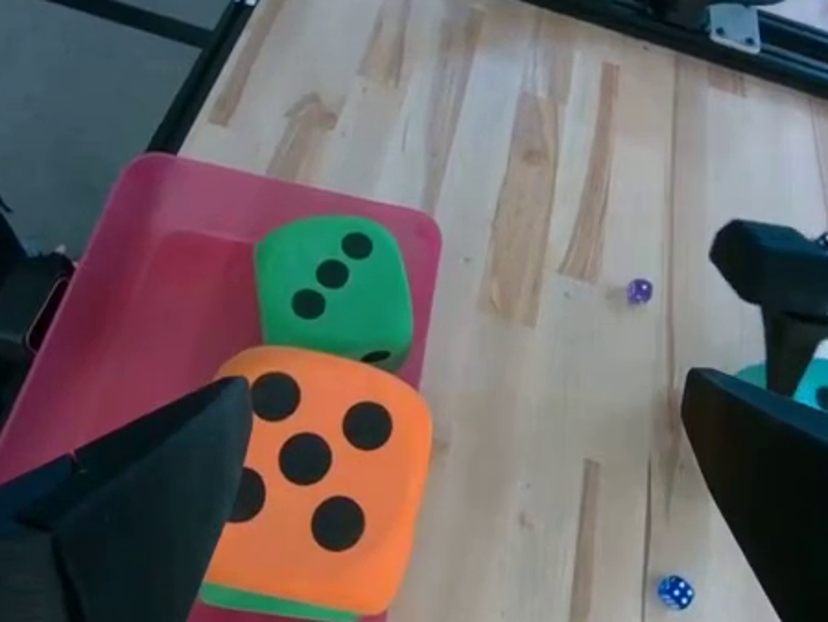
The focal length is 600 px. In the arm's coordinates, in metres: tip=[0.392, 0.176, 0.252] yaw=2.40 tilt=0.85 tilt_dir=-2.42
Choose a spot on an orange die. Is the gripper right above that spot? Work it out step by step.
Orange die: at (314, 545)
Spot straight below the gripper: (418, 504)
Error right in the image ≈ -0.032 m
Error up in the image ≈ -0.013 m
Image right, in the arm's axes = (cos(yaw), sin(yaw)) = (cos(2.40), sin(2.40)) = (-0.737, 0.675)
Image up, in the arm's axes = (-sin(yaw), cos(yaw)) = (-0.675, -0.737)
Move = error right × image right + error up × image up = -0.032 × (-0.737, 0.675) + (-0.013) × (-0.675, -0.737) = (0.032, -0.012) m
New position = tip + move = (0.392, 0.176) + (0.032, -0.012) = (0.424, 0.164) m
Distance to move = √(0.032² + (-0.012)²) = 0.034 m
Lined up (within 0.02 m)? 0.034 ≥ 0.02, so no
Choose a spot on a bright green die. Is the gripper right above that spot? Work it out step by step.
Bright green die: at (331, 272)
Spot straight below the gripper: (418, 504)
Error right in the image ≈ -0.038 m
Error up in the image ≈ 0.126 m
Image right, in the arm's axes = (cos(yaw), sin(yaw)) = (cos(2.40), sin(2.40)) = (-0.737, 0.675)
Image up, in the arm's axes = (-sin(yaw), cos(yaw)) = (-0.675, -0.737)
Move = error right × image right + error up × image up = -0.038 × (-0.737, 0.675) + 0.126 × (-0.675, -0.737) = (-0.057, -0.119) m
New position = tip + move = (0.392, 0.176) + (-0.057, -0.119) = (0.335, 0.057) m
Distance to move = √((-0.057)² + (-0.119)²) = 0.132 m
Lined up (within 0.02 m)? 0.132 ≥ 0.02, so no
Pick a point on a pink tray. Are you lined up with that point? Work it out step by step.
Pink tray: at (159, 316)
Spot straight below the gripper: (418, 504)
Error right in the image ≈ -0.144 m
Error up in the image ≈ 0.131 m
Image right, in the arm's axes = (cos(yaw), sin(yaw)) = (cos(2.40), sin(2.40)) = (-0.737, 0.675)
Image up, in the arm's axes = (-sin(yaw), cos(yaw)) = (-0.675, -0.737)
Move = error right × image right + error up × image up = -0.144 × (-0.737, 0.675) + 0.131 × (-0.675, -0.737) = (0.018, -0.194) m
New position = tip + move = (0.392, 0.176) + (0.018, -0.194) = (0.410, -0.018) m
Distance to move = √(0.018² + (-0.194)²) = 0.195 m
Lined up (within 0.02 m)? 0.195 ≥ 0.02, so no
